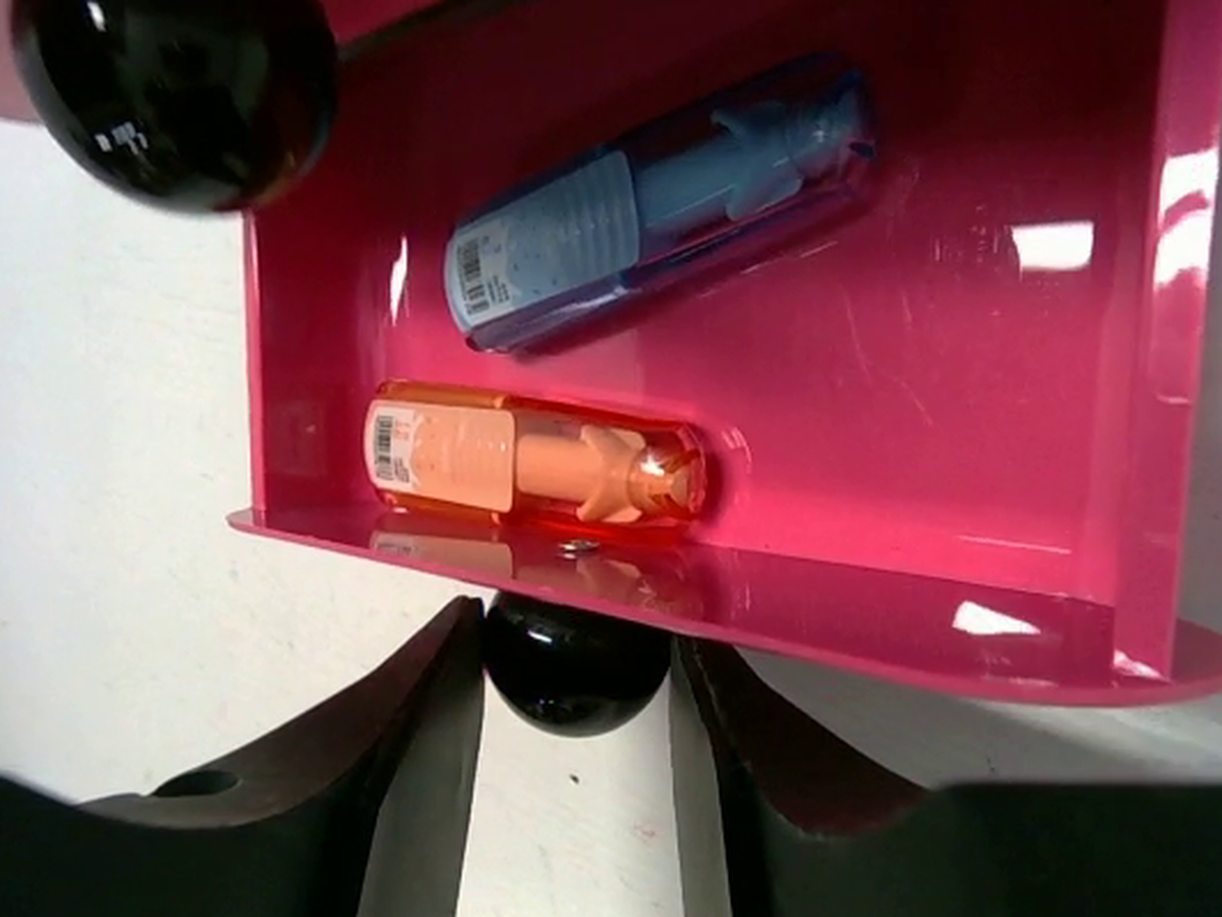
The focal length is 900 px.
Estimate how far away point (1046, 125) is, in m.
0.112
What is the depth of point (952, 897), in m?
0.038
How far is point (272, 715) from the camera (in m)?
0.284
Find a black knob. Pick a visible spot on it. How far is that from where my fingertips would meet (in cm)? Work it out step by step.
Where the fingertips would meet: pixel (580, 624), depth: about 14.9 cm
Black knob: pixel (182, 74), depth: about 8.5 cm
Forward = object depth - fingertip depth = 8.5 - 14.9 = -6.4 cm
Right of the fingertips: about -3.6 cm
Down from the fingertips: about -6.0 cm
Straight-line distance = sqrt(forward^2 + right^2 + down^2) = sqrt((-6.4)^2 + (-3.6)^2 + (-6.0)^2) = 9.5 cm
